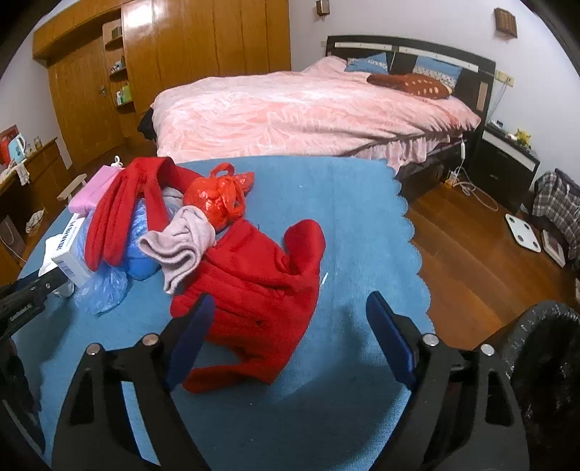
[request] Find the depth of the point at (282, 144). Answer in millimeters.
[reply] around 470 mm
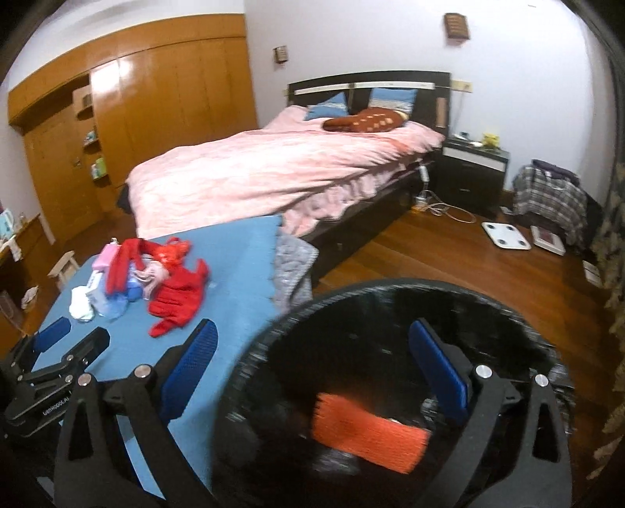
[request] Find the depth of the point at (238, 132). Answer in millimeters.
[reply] around 3068 mm
